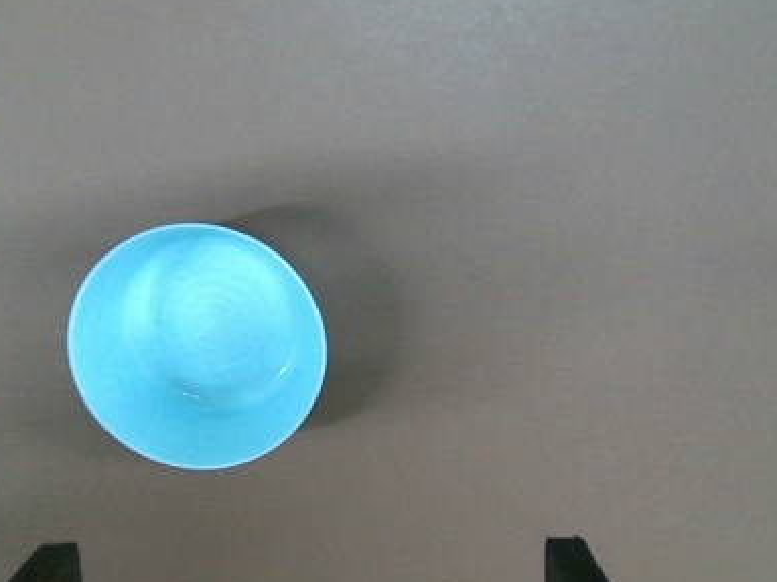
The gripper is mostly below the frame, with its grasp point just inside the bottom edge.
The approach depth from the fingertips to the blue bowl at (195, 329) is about 9.5 in.
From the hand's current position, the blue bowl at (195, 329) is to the left.
